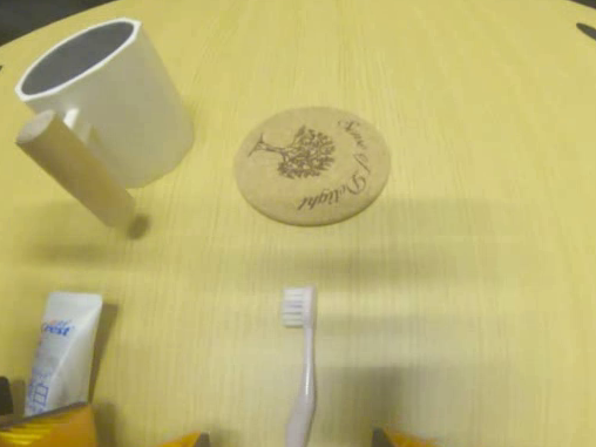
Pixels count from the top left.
**Question:** If the toothpaste were nudged toward the picture's centre line, which way would it travel, left or right?
**Answer:** Right

**Question:** If detections are sorted by top-left-origin y in ascending order, which comes first, the cup or the toothpaste?
**Answer:** The cup

